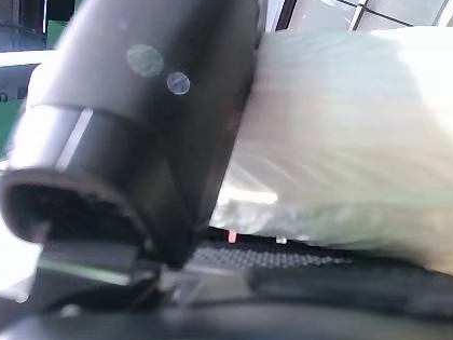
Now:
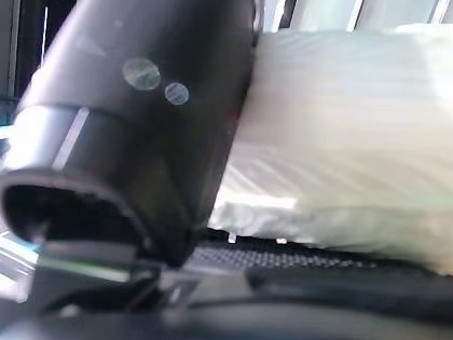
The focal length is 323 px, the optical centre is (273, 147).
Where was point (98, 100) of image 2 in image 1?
moved
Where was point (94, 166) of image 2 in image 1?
on the gripper
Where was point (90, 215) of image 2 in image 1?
on the gripper
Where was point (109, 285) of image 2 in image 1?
on the gripper
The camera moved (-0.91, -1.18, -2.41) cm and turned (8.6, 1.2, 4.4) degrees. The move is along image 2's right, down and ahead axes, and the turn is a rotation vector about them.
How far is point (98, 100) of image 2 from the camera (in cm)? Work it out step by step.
In image 1: it moved, so can't triangulate
Depth ≈ 5.1 cm
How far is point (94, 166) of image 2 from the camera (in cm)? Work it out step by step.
In image 1: it moves with the camera, so can't triangulate
Depth ≈ 4.7 cm
